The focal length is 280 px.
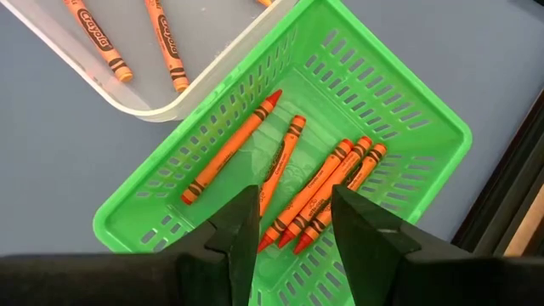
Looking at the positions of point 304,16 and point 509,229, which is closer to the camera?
point 304,16

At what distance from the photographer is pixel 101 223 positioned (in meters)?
0.112

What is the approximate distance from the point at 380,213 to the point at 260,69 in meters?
0.097

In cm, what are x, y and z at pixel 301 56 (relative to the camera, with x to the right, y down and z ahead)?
(1.9, -6.2, 17.5)

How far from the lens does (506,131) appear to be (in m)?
0.209

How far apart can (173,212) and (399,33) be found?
19.9 centimetres

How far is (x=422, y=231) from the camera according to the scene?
0.218ft

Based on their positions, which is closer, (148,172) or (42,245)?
(148,172)

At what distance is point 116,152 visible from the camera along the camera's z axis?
167 millimetres

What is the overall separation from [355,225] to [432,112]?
9.6 cm

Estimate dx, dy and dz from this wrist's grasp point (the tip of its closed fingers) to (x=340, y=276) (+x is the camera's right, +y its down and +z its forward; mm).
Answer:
(25, 45, 33)

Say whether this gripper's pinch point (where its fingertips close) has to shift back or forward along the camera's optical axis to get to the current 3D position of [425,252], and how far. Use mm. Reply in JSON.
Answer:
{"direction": "back", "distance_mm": 52}

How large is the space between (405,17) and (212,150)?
169 mm

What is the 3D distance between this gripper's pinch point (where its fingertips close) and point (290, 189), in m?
0.073

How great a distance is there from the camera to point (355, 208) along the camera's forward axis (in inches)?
3.24

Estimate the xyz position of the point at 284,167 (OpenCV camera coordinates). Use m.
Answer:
(0.008, 0.009, 0.177)

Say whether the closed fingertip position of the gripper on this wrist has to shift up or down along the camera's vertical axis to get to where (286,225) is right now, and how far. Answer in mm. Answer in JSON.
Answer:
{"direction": "down", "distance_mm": 27}

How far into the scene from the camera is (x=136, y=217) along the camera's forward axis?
5.22 inches

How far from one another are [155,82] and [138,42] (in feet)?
0.093

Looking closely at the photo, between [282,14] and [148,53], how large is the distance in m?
0.092

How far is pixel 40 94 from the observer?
0.163 metres

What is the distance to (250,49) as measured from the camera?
0.430 ft

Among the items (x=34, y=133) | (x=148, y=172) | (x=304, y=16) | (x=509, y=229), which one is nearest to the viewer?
(x=148, y=172)

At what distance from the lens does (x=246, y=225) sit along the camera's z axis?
0.073 meters

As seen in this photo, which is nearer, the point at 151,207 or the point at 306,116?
the point at 151,207

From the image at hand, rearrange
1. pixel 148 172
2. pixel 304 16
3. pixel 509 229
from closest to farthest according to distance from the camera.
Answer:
pixel 148 172
pixel 304 16
pixel 509 229

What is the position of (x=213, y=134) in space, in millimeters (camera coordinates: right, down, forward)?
(-32, -10, 154)
